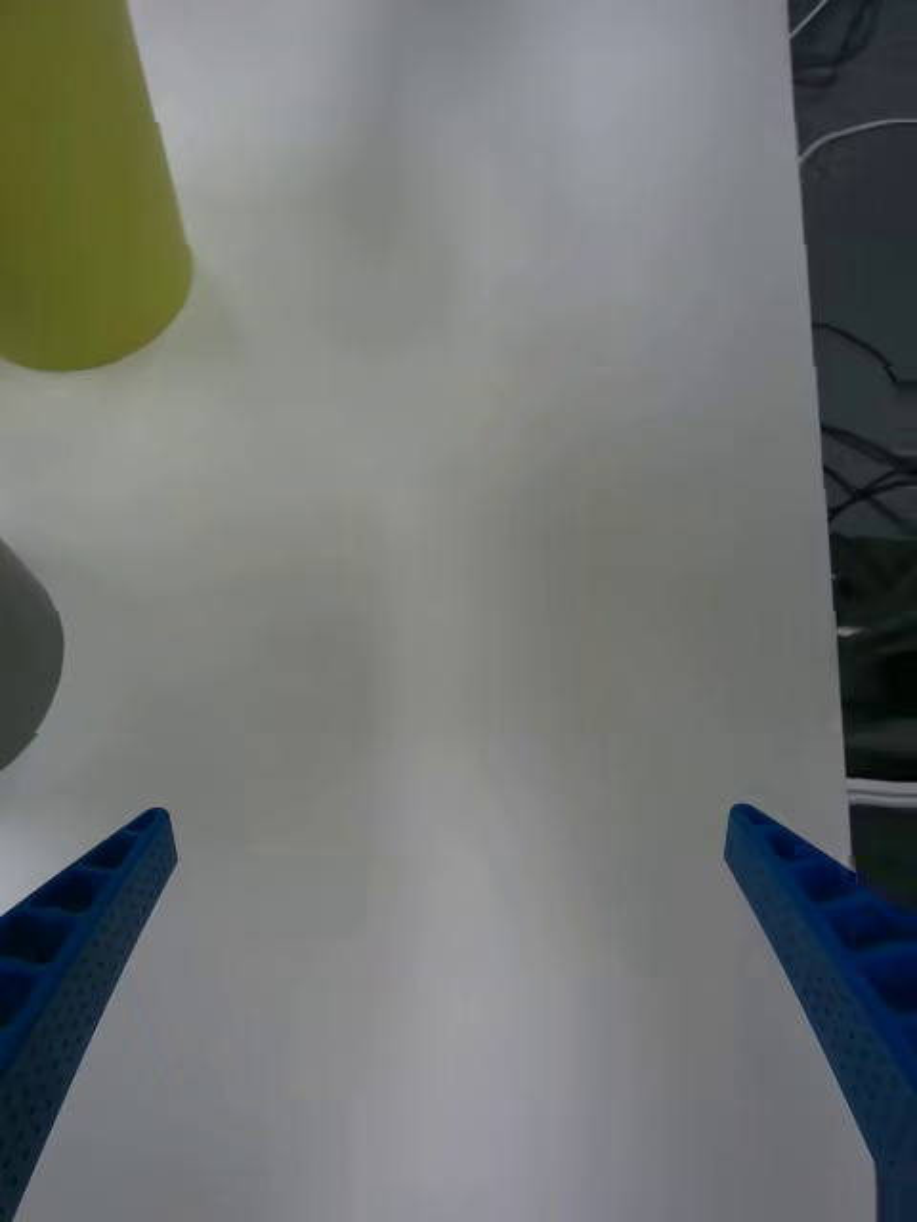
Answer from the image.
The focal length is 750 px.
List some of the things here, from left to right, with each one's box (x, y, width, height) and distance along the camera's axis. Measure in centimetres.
1. yellow-green cup: [0, 0, 191, 370], 42.8 cm
2. black cable: [793, 0, 86, 88], 170.9 cm
3. black cable: [812, 321, 105, 69], 144.8 cm
4. black cable: [821, 424, 96, 53], 134.9 cm
5. black cable: [829, 472, 88, 51], 131.4 cm

